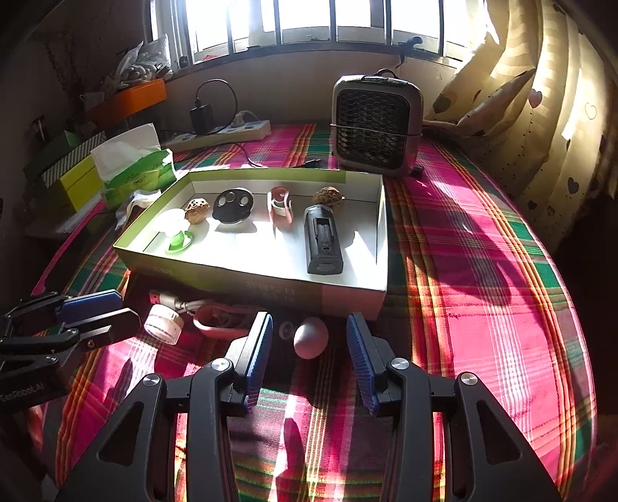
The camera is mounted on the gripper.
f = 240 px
### How broad is the pink egg at (311, 336)? Answer in a sentence.
Side to side, the width of the pink egg at (311, 336) is about 2.0 cm.

### Of the black case at (323, 239) and the small grey heater at (373, 124), which is a longer way from the camera? Answer in a sentence.
Comparing the small grey heater at (373, 124) and the black case at (323, 239), the more distant object is the small grey heater.

### Work out how far the pink egg at (311, 336) is from the camera's viewpoint. Answer in a sentence.
Measured from the camera, the pink egg at (311, 336) is 12.9 cm away.

### How far into the scene is the shallow cardboard box at (348, 295), counting from the camera? Answer in a sentence.
The depth of the shallow cardboard box at (348, 295) is 13.7 cm.

